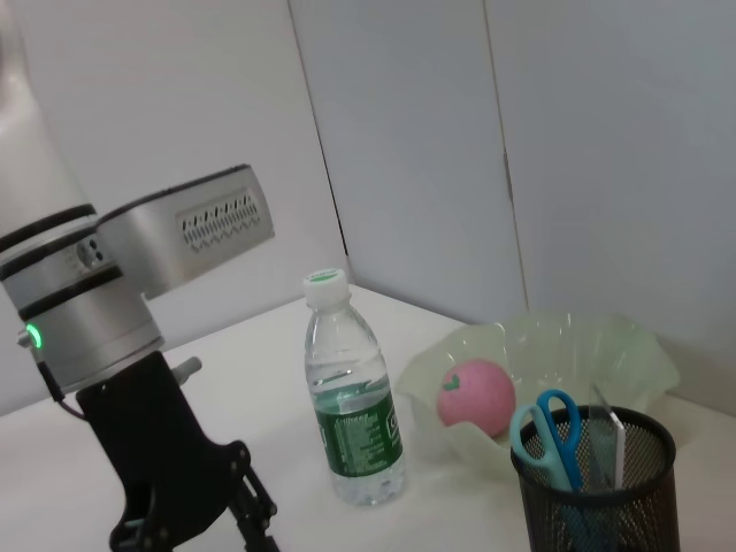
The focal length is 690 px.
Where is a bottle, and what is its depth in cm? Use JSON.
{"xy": [351, 415], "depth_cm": 49.9}
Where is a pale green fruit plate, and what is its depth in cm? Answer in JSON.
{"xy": [598, 346], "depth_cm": 60.8}
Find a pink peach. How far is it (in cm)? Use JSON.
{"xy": [474, 392], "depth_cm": 55.4}
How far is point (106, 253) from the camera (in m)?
0.339
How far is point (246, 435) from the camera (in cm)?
66.8
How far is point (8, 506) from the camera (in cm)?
63.3
